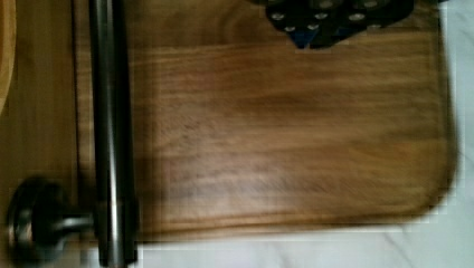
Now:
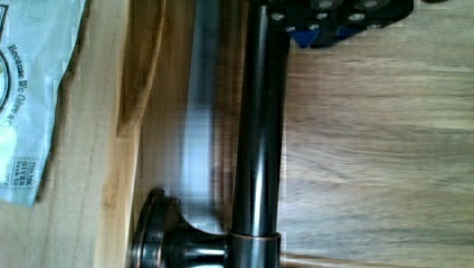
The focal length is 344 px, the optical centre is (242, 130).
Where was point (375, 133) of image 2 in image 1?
hidden
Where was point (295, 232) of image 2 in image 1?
hidden
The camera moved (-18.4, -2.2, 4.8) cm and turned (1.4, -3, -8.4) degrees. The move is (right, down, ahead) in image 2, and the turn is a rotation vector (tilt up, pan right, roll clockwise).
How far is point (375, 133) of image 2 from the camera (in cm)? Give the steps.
Match in image 1: hidden, so can't triangulate
Depth by eye ≈ 23.1 cm
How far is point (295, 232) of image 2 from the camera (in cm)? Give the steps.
Match in image 1: hidden, so can't triangulate
Depth by eye ≈ 22.7 cm
